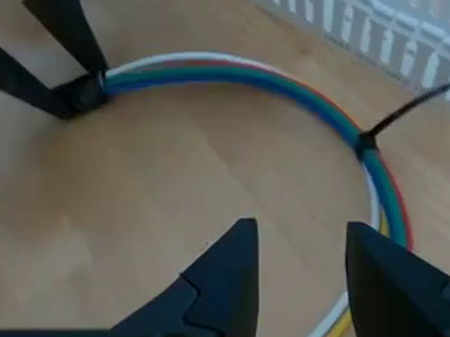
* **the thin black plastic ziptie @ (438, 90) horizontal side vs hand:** Right
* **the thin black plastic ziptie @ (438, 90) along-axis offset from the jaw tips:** 6.0 inches
